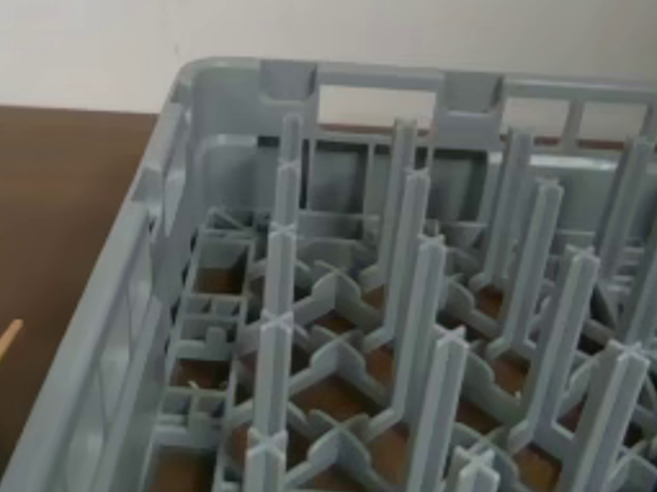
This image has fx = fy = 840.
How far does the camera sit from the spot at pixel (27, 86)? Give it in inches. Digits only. 23.6
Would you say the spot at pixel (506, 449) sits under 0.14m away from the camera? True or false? false
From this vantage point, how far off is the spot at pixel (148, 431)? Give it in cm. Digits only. 31.0
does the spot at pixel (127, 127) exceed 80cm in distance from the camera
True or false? false
